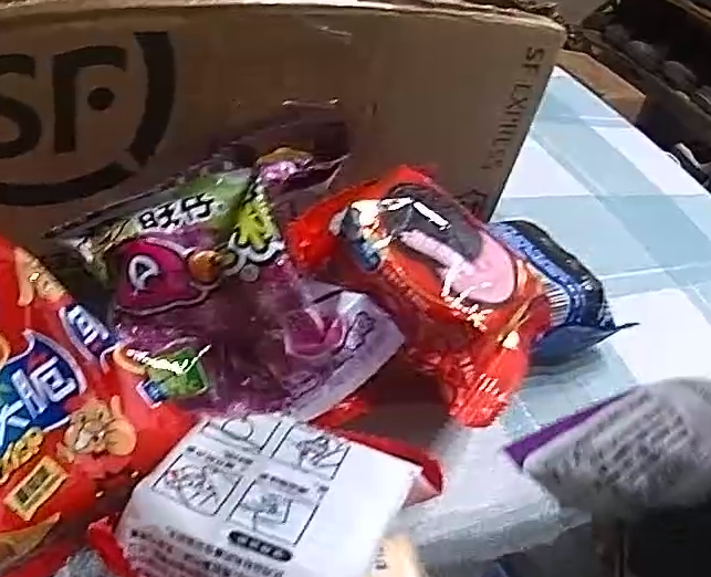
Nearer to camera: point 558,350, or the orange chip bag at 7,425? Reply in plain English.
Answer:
Looking at point 558,350 and the orange chip bag at 7,425, the camera sits closer to the orange chip bag at 7,425.
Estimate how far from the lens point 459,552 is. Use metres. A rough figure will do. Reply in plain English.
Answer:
Point 459,552 is at a depth of 0.21 metres.
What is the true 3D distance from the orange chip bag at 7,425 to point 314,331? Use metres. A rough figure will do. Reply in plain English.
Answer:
The actual distance between the orange chip bag at 7,425 and point 314,331 is close to 0.10 metres.
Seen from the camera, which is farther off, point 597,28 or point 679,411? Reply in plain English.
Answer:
Ranking point 597,28 and point 679,411 by depth, the farther comes out as point 597,28.
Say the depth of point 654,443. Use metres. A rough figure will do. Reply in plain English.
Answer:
The photo places point 654,443 at a depth of 0.13 metres.
